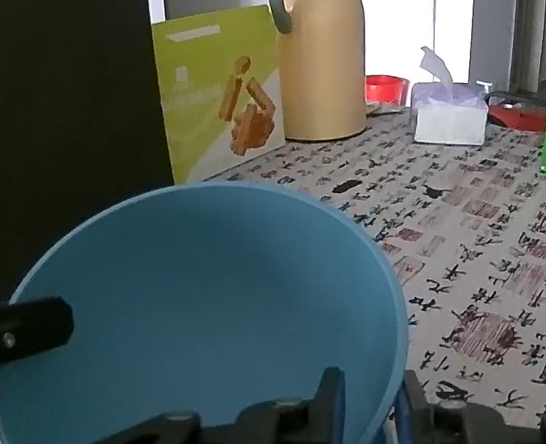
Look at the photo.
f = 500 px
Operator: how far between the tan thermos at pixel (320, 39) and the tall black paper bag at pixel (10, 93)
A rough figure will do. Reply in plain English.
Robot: 44cm
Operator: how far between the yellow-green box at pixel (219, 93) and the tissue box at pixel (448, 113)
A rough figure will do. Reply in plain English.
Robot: 33cm
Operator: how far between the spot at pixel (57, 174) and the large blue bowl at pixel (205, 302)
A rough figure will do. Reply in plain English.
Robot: 28cm
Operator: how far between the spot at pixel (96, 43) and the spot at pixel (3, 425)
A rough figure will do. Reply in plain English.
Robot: 37cm
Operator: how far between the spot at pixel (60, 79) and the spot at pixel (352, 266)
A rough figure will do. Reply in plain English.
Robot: 35cm
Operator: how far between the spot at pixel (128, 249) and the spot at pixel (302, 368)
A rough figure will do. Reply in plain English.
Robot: 9cm
